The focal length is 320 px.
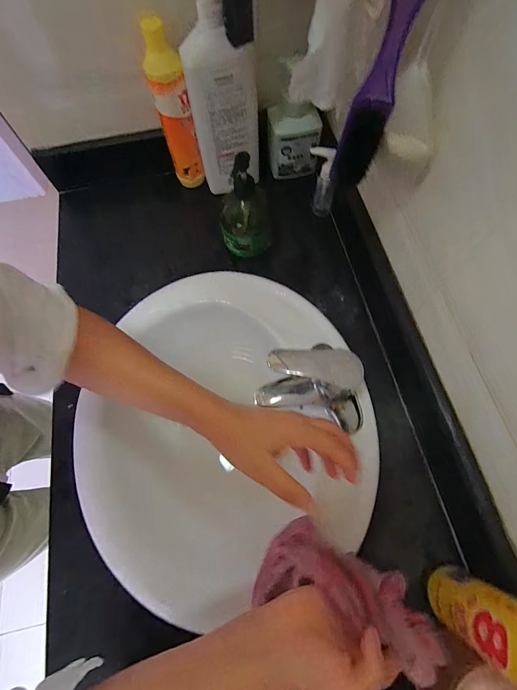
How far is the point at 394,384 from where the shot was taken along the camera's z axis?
0.48m

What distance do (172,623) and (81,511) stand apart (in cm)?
17.4

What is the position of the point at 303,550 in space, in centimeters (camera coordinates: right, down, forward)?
(4.8, 21.7, 35.1)

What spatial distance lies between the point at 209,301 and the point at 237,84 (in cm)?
30.8

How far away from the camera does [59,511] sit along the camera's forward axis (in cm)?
42.9

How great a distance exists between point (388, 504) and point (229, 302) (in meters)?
0.36

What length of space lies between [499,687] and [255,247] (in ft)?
1.86

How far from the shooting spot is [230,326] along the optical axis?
0.52 metres

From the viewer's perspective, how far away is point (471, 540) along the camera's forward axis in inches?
16.23

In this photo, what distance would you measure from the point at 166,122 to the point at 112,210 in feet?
0.73

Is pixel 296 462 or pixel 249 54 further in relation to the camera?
pixel 249 54

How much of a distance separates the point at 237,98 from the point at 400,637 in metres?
0.65

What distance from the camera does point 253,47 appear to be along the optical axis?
40.0cm

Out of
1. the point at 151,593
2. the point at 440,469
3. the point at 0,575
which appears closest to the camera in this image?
the point at 151,593

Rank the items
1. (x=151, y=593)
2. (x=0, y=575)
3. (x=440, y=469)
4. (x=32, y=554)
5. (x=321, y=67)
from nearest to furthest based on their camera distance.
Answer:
(x=321, y=67) < (x=151, y=593) < (x=440, y=469) < (x=0, y=575) < (x=32, y=554)

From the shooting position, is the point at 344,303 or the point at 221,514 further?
the point at 344,303

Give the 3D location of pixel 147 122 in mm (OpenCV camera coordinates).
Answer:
(-191, -385, 543)

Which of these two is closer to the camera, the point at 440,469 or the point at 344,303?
the point at 440,469

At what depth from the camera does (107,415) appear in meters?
0.46

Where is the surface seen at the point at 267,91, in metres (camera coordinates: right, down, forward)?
(0.015, -0.406, 0.500)

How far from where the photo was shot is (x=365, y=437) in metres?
0.44

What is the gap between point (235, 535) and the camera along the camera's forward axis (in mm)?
428

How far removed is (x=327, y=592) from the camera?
0.996ft
